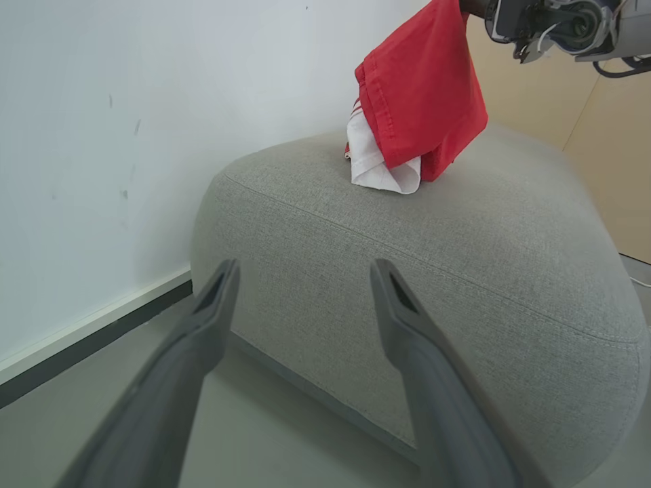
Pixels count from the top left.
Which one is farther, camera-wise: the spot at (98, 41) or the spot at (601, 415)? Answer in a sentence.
Between the spot at (98, 41) and the spot at (601, 415), the more distant from the lens is the spot at (98, 41).
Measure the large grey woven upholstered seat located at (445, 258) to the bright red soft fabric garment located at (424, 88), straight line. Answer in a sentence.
The real-world distance between the large grey woven upholstered seat located at (445, 258) and the bright red soft fabric garment located at (424, 88) is approximately 0.181 m.
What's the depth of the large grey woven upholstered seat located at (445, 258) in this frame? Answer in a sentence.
Along the camera's viewing axis, the large grey woven upholstered seat located at (445, 258) is 0.337 m out.
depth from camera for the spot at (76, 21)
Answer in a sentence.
The distance between the lens and the spot at (76, 21) is 0.331 m.
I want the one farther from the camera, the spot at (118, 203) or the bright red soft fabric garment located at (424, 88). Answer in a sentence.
Comparing the spot at (118, 203) with the bright red soft fabric garment located at (424, 88), the object at greater depth is the spot at (118, 203).
